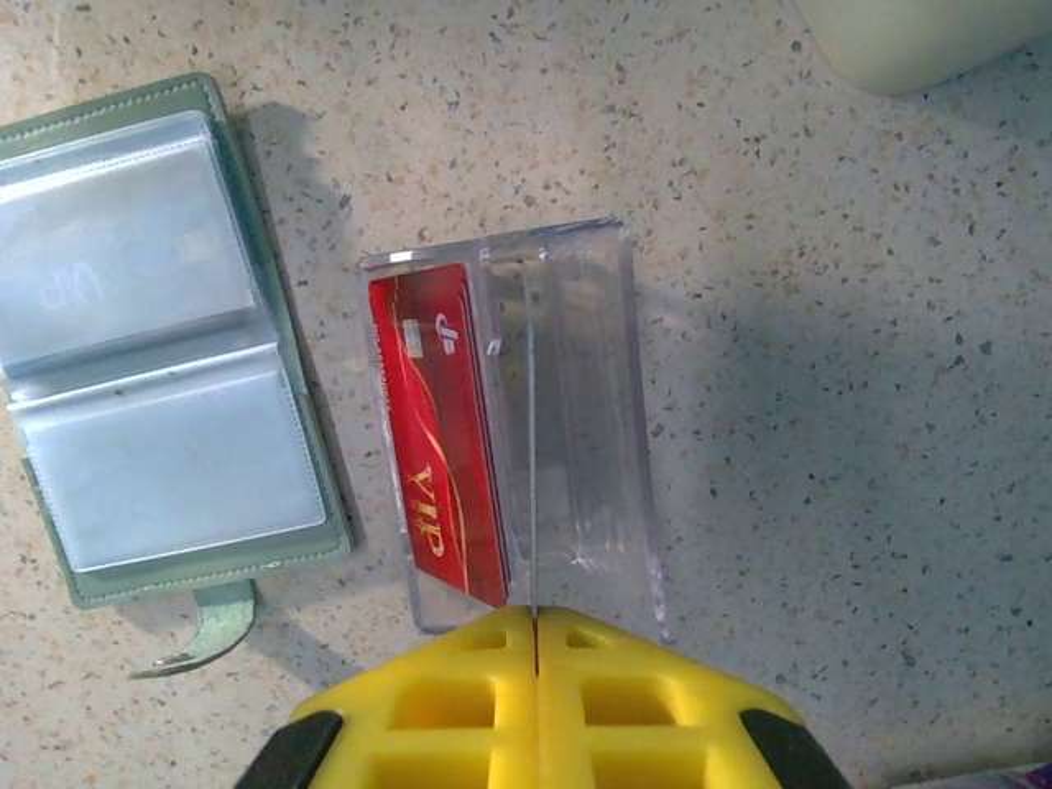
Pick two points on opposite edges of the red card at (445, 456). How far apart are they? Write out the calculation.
Actual size ≈ 9.2 cm
Edge pixels: (415, 272), (468, 593)
Size in pixels = √((468 - 415)² + (593 - 272)²) = 325 px
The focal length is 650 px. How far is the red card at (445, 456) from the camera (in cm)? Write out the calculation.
Distance from the camera = focal length · actual size / size in pixels = 650 · 9.2 / 325 = 18.4 cm
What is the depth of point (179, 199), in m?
0.19
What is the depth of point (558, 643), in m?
0.08
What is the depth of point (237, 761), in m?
0.24
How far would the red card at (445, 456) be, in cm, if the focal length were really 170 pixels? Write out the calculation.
Distance from the camera = focal length · actual size / size in pixels = 170 · 9.2 / 325 = 4.8 cm
